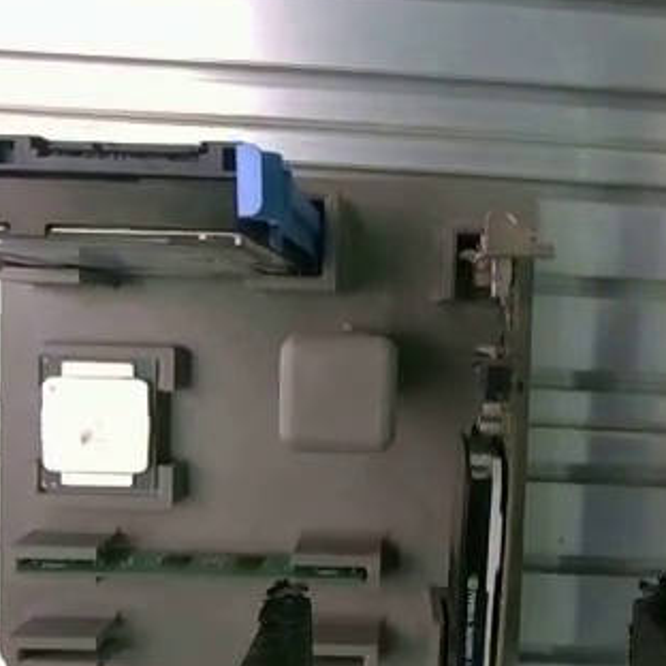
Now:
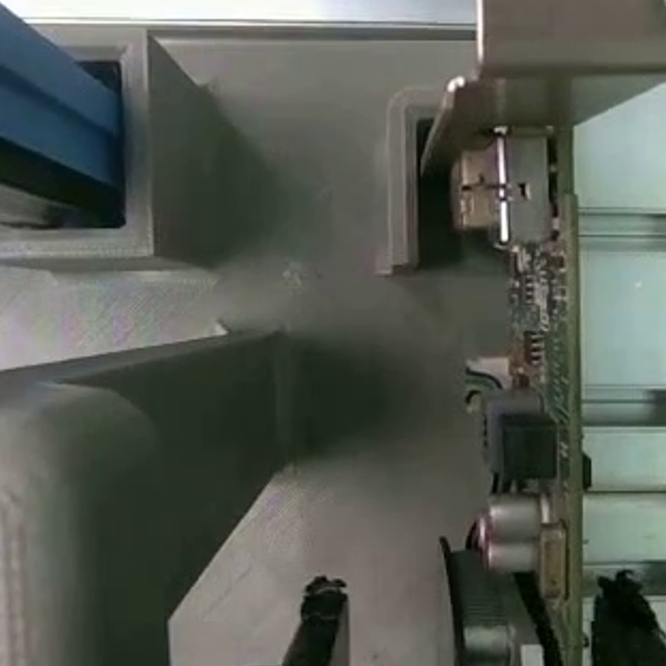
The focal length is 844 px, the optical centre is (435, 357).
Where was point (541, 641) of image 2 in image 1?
[501, 460]
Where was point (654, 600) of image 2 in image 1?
[569, 486]
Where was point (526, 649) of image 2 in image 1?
[495, 461]
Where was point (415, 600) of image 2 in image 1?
[441, 476]
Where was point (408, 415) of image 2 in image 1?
[443, 376]
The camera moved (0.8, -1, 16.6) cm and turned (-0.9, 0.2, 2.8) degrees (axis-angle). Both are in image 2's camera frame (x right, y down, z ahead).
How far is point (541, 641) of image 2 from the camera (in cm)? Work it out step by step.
Same point in image 1: (501, 460)
Lens distortion: small
Corrected for the turn = (501, 460) rotated by (0.9, -0.2, -2.8) degrees = (503, 443)
Parallax in y = 443 − 641 = -198 px
Pixels from centre = 443 − 357 = 86 px
Depth = (focal length × move down − pixels from centre × move ahead) ÷ parallax = (844 × (-1) − 86 × 16.6) ÷ (-198) = (-844 − 1427.6) ÷ (-198) = -2271.6 ÷ (-198) = 11.5 cm
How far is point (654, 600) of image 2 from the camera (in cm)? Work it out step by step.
Same point in image 1: (569, 486)
Lens distortion: small
Corrected for the turn = (569, 486) rotated by (0.9, -0.2, -2.8) degrees = (571, 466)
Parallax in y = 466 − 600 = -134 px
Pixels from centre = 466 − 357 = 109 px
Depth = (focal length × move down − pixels from centre × move ahead) ÷ parallax = (844 × (-1) − 109 × 16.6) ÷ (-134) = (-844 − 1809.4) ÷ (-134) = -2653.4 ÷ (-134) = 19.8 cm
